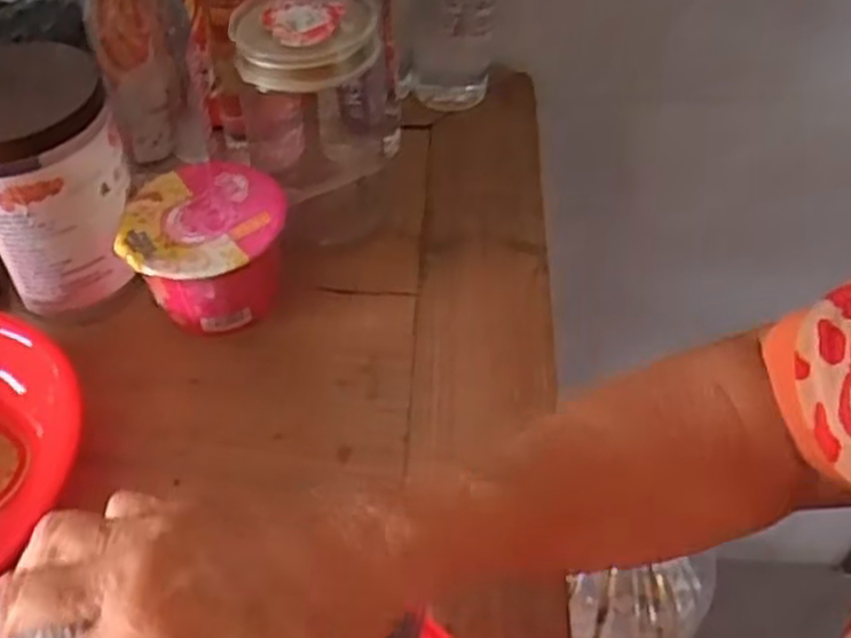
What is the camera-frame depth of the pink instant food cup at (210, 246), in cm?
54.9
